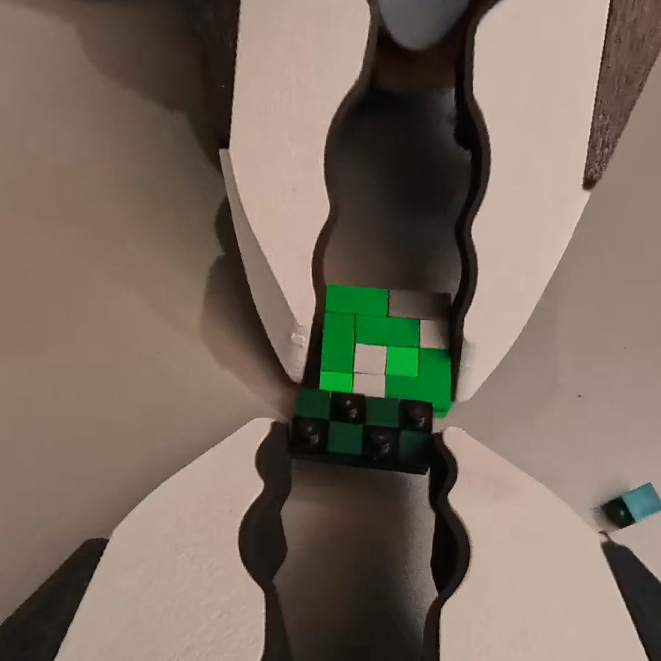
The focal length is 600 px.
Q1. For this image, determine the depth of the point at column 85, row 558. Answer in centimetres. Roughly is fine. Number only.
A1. 8

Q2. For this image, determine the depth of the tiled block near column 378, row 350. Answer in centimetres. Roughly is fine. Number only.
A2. 15

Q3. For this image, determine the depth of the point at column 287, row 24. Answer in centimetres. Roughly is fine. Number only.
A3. 14

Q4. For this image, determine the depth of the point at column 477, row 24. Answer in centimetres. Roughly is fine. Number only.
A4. 14

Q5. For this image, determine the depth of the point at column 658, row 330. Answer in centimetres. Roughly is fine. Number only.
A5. 18

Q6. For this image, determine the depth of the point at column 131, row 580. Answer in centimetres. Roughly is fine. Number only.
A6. 8

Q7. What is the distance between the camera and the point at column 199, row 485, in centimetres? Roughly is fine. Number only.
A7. 10

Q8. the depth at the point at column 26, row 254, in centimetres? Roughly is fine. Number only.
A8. 18

